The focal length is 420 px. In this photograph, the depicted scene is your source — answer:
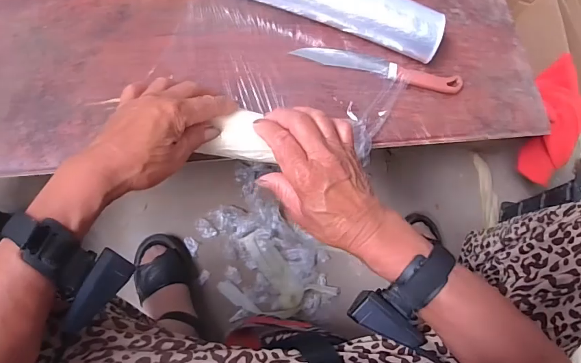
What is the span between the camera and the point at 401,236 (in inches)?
13.66

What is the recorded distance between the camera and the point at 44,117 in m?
0.406

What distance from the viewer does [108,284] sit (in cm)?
29.3

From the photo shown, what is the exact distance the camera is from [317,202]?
13.71 inches

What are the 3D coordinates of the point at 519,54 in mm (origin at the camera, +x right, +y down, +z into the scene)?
(320, -169, 499)

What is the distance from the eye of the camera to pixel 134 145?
0.301 meters

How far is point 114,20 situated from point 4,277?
0.341m

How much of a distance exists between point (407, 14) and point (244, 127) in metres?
0.216

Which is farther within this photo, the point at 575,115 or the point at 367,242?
the point at 575,115

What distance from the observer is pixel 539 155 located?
0.591 metres

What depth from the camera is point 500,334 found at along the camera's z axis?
293mm

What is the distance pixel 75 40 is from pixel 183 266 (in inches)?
14.97

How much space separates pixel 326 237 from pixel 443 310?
0.119 m

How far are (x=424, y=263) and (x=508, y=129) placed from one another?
251 mm

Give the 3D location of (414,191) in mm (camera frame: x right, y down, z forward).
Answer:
(226, 20, 743)

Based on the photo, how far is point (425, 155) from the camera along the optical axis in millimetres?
756

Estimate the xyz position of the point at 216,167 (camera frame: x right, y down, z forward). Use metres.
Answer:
(-0.127, -0.024, 0.711)

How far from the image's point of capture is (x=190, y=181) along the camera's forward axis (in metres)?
0.702

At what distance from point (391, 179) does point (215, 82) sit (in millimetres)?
421
